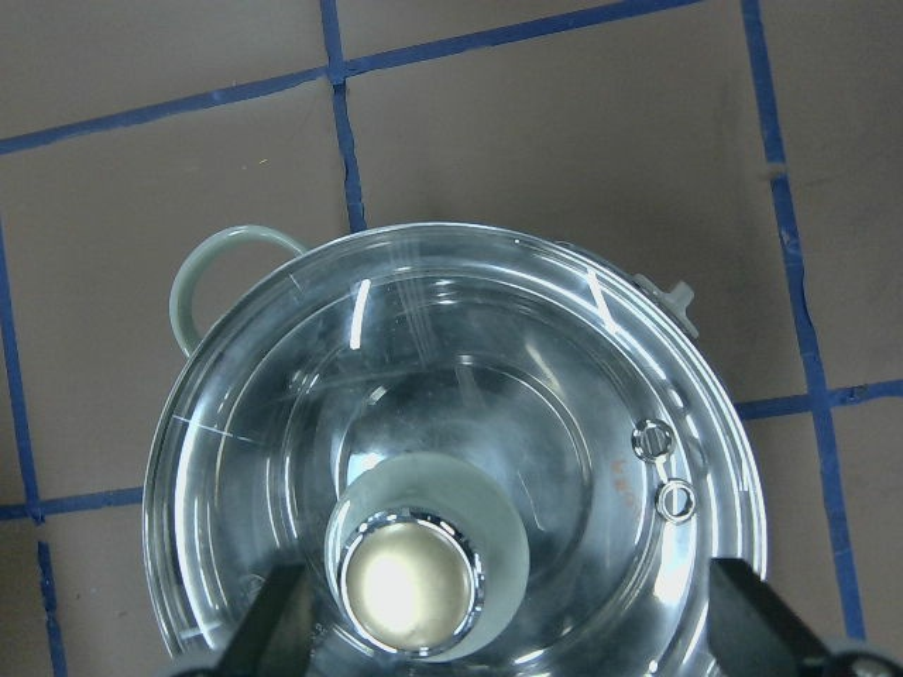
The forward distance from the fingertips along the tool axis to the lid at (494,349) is 168 mm.
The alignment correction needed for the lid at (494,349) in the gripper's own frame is 7 mm to the right and 34 mm up.
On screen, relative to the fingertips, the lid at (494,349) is higher.
